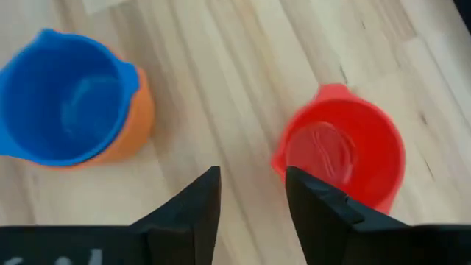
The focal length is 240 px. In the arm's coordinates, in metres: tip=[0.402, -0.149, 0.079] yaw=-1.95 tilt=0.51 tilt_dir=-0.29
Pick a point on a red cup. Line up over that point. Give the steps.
Red cup: pixel (341, 143)
Spot straight below the gripper: (251, 173)
Error right in the picture ≈ 0.071 m
Error up in the picture ≈ 0.024 m
Picture right, in the arm's axes = (cos(yaw), sin(yaw)) = (cos(-1.95), sin(-1.95)) = (-0.370, -0.929)
Picture up, in the arm's axes = (-sin(yaw), cos(yaw)) = (0.929, -0.370)
Move = error right * picture right + error up * picture up = 0.071 * (-0.370, -0.929) + 0.024 * (0.929, -0.370) = (-0.004, -0.075) m
Goal = tip + move = (0.402, -0.149) + (-0.004, -0.075) = (0.398, -0.224) m
Distance to move = sqrt((-0.004)^2 + (-0.075)^2) = 0.075 m
Lined up before the move (within 0.02 m)? 0.075 >= 0.02, so no
